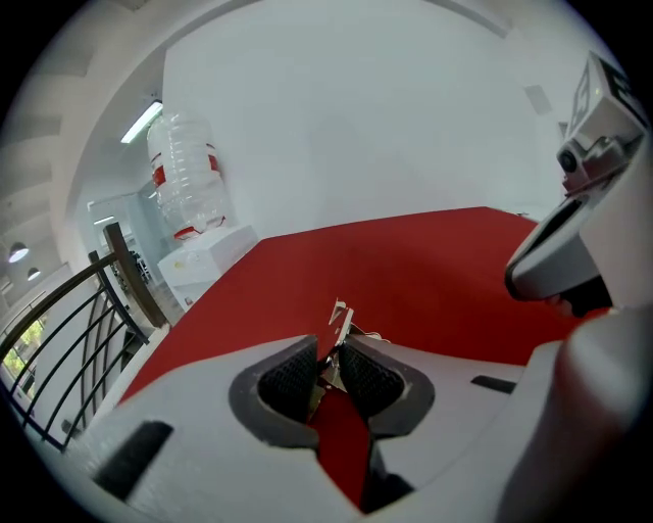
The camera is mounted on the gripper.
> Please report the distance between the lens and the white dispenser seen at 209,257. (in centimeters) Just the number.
36.9
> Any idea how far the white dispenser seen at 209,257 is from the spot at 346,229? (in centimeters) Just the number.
45.0
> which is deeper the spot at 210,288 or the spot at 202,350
spot at 210,288
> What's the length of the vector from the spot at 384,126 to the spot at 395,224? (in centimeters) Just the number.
39.0
